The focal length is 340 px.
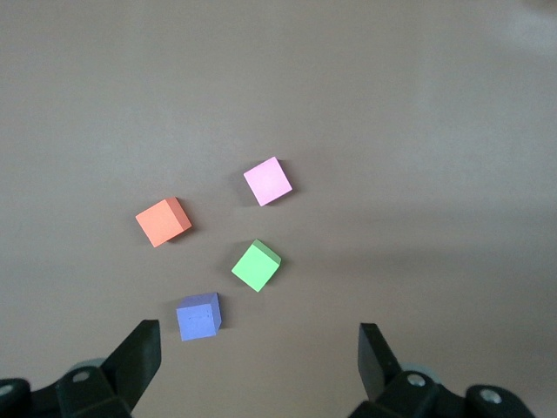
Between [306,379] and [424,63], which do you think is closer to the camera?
[424,63]

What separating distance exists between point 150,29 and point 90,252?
423 mm

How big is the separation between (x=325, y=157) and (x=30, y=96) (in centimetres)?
54.4

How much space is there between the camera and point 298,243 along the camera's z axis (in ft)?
2.081

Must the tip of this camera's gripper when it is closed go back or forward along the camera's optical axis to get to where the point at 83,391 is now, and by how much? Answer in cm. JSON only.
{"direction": "back", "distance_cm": 6.7}

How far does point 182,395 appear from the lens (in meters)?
0.666

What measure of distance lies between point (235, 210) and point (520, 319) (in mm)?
589

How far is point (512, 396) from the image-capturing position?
0.095 m

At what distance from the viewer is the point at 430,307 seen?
2.126ft

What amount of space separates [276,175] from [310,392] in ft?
1.432

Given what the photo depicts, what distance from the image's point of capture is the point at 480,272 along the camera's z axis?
0.641 m

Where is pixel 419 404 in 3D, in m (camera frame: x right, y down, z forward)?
(0.039, 0.053, 0.093)

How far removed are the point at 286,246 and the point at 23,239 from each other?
0.496 m

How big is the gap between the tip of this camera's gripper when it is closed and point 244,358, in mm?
545

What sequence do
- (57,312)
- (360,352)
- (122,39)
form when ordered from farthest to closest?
(57,312), (122,39), (360,352)

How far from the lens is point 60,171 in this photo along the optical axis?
61.9 centimetres

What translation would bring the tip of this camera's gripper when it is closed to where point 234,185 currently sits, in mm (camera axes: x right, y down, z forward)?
(-76, -112, 459)

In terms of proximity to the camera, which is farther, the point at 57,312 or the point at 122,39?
the point at 57,312

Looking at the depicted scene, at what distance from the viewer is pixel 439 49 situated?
60.0cm

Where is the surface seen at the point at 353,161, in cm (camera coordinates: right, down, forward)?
(13.3, -9.4, 61.9)

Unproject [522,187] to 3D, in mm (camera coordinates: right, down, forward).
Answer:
(451, -47, 625)

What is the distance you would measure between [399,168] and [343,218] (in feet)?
0.453

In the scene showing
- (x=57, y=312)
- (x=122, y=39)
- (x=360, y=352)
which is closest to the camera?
(x=360, y=352)

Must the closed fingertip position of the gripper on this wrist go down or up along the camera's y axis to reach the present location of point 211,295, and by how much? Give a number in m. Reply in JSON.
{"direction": "down", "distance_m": 0.094}

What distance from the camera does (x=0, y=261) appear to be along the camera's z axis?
2.082ft

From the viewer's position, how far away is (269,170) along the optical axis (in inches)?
21.95

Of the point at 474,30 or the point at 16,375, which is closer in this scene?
the point at 474,30
